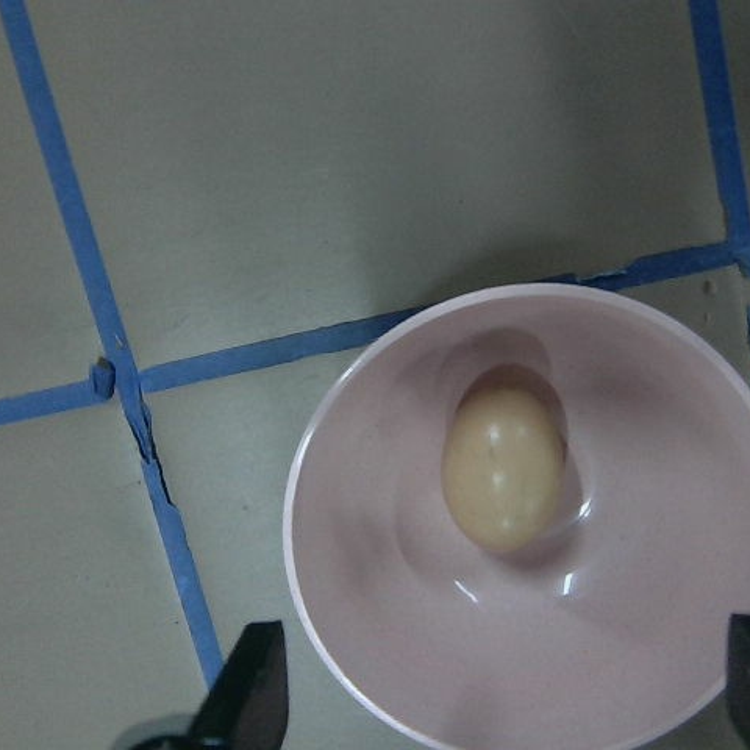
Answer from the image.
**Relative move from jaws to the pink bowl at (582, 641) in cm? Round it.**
Roughly 4 centimeters to the right, 5 centimeters down and 10 centimeters forward.

